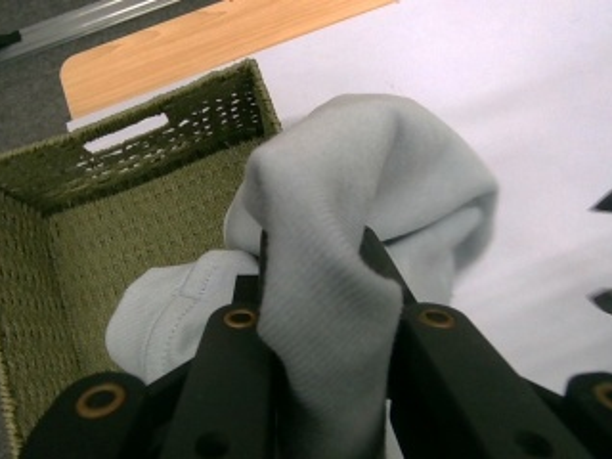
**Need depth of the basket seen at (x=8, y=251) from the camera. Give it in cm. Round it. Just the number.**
33

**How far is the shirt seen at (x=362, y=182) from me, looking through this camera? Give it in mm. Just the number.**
82

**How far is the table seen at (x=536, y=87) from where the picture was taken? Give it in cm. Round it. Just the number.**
46

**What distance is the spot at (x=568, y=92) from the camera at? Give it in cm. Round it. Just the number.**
46

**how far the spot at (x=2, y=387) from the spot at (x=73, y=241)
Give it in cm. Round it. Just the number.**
17

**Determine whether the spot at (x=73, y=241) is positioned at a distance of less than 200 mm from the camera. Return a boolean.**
False

